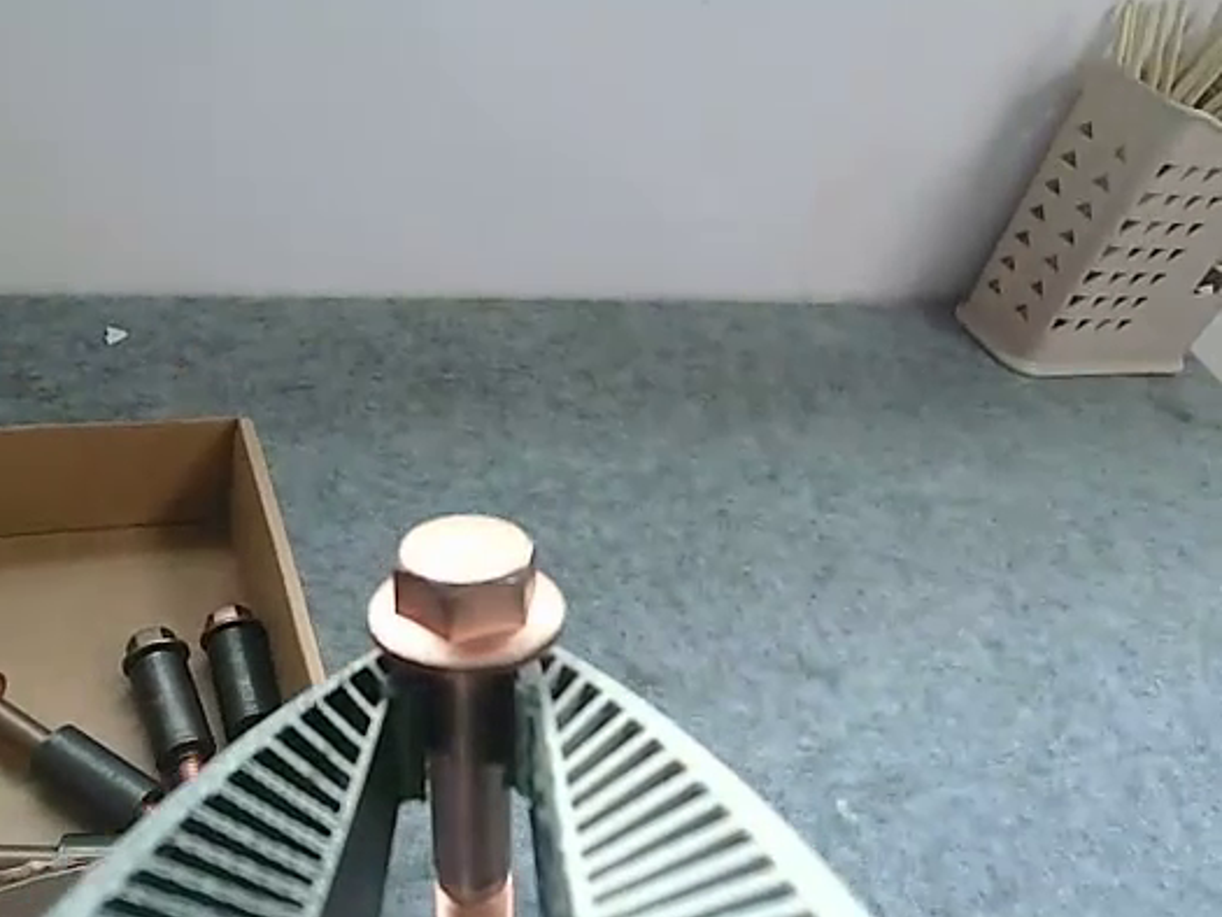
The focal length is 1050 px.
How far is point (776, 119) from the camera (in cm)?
51.8
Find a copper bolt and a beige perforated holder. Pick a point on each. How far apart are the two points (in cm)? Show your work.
Copper bolt: pixel (464, 629), depth ≈ 11.4 cm
Beige perforated holder: pixel (1104, 208), depth ≈ 53.9 cm
Gap across the image ≈ 36.2 cm
Depth gap = 53.9 - 11.4 = 42.5 cm
Distance = √(gap across the image² + depth gap²) = √(36.2² + 42.5²) = 55.8 cm
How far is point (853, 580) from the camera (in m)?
0.448
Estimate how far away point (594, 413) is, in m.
0.496
